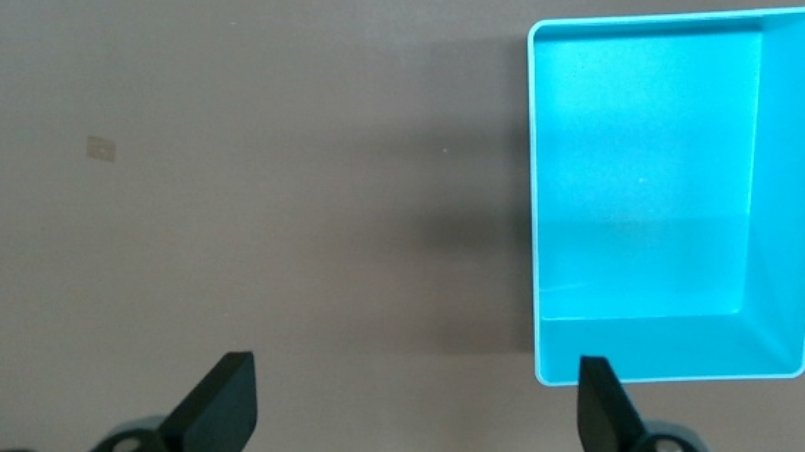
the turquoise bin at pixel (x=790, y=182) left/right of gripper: right
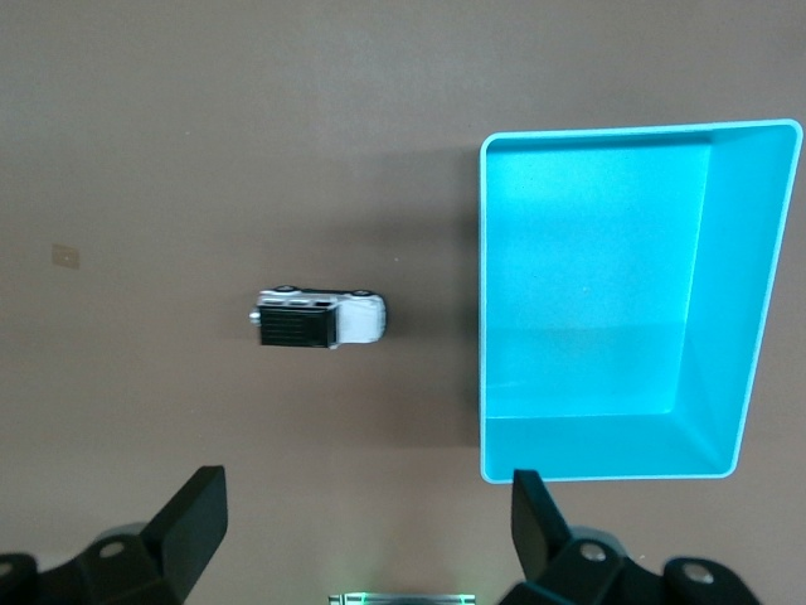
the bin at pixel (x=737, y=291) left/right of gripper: right
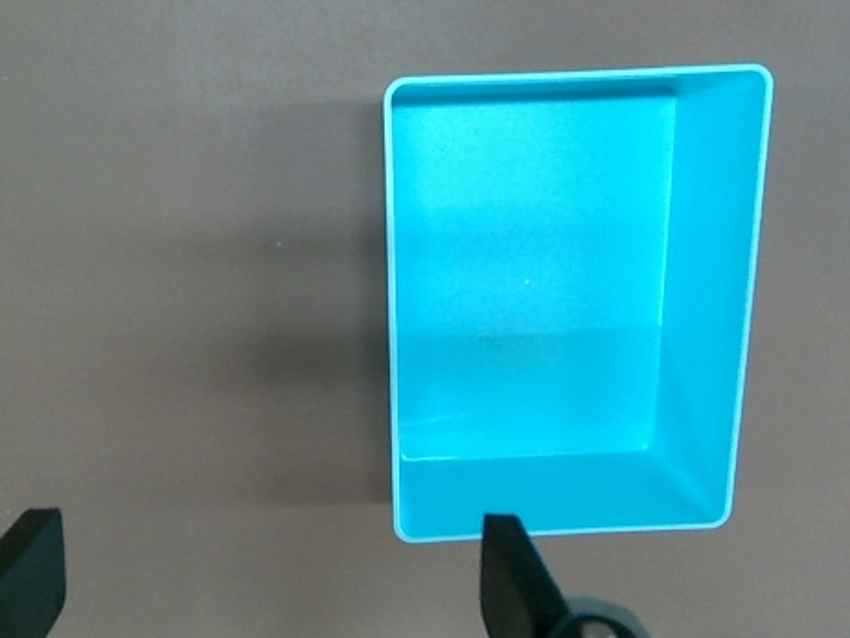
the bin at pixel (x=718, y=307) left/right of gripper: right
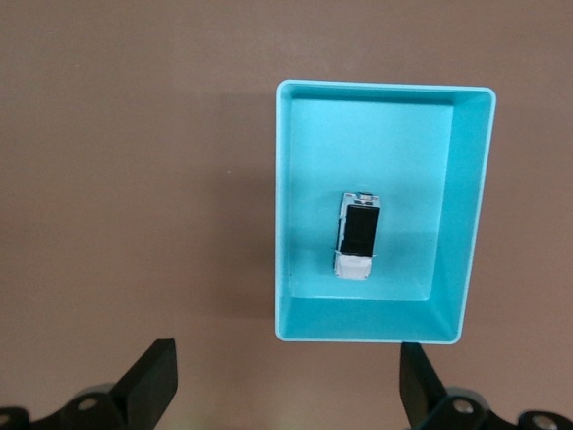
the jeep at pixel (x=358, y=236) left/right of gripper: right
